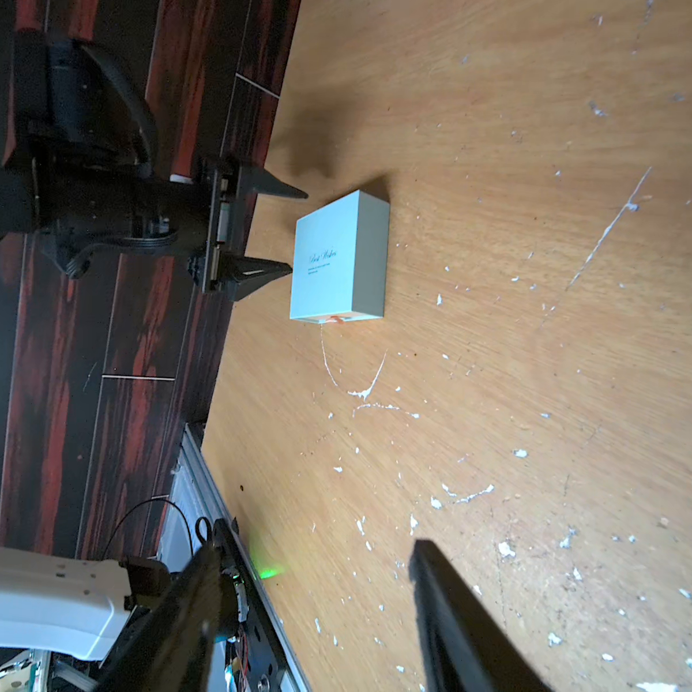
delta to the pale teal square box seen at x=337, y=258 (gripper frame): right 3 cm / up 0 cm / forward 25 cm
